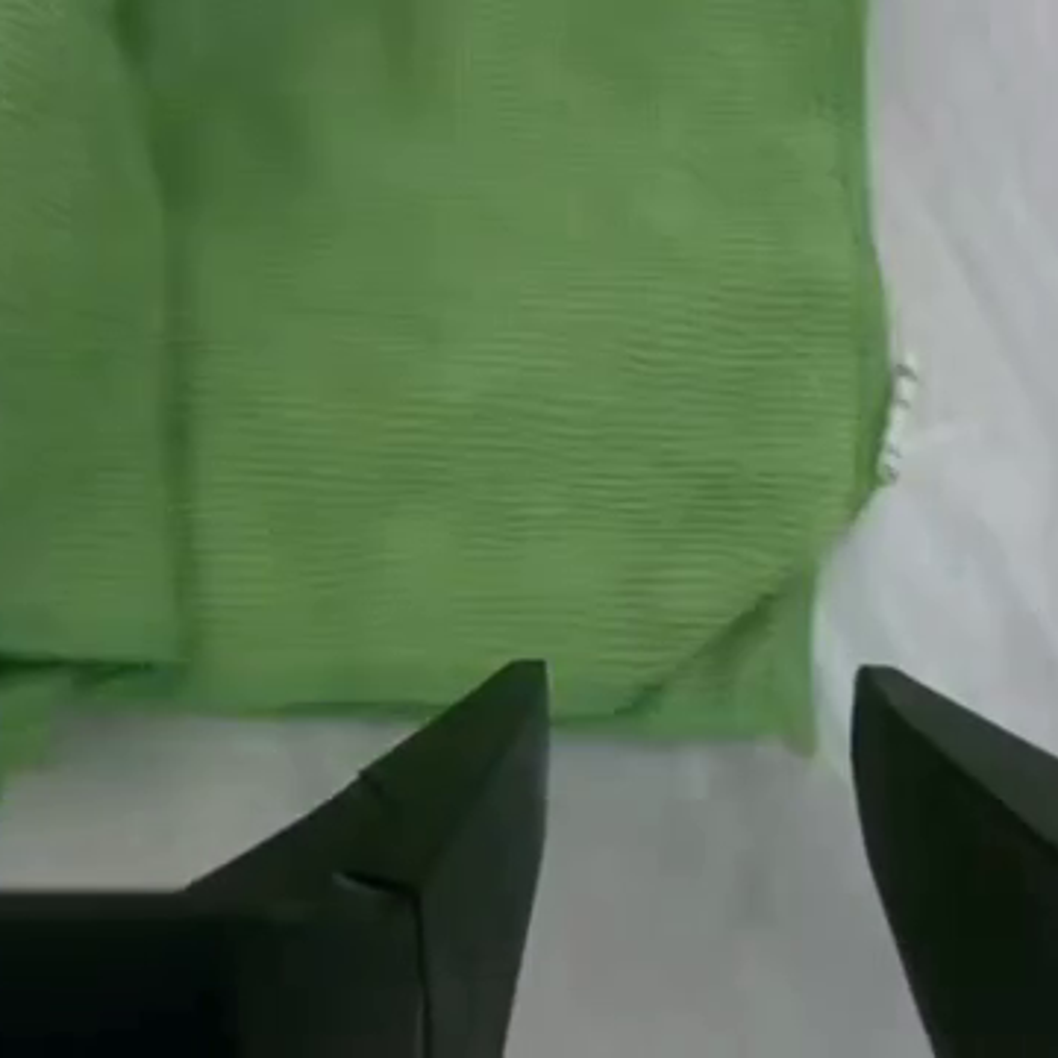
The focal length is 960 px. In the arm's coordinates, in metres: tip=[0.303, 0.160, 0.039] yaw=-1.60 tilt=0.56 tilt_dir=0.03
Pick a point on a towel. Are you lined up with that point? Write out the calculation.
Towel: at (277, 342)
Where the gripper would land: (696, 702)
Error right in the picture ≈ -0.069 m
Error up in the picture ≈ 0.058 m
Picture right, in the arm's axes = (cos(yaw), sin(yaw)) = (cos(-1.60), sin(-1.60)) = (-0.029, -1.000)
Picture up, in the arm's axes = (-sin(yaw), cos(yaw)) = (1.000, -0.029)
Move = error right × picture right + error up × picture up = -0.069 × (-0.029, -1.000) + 0.058 × (1.000, -0.029) = (0.060, 0.067) m
Target = tip + move = (0.303, 0.160) + (0.060, 0.067) = (0.363, 0.227) m
Distance to move = √(0.060² + 0.067²) = 0.090 m
Lined up (within 0.02 m)? 0.090 ≥ 0.02, so no
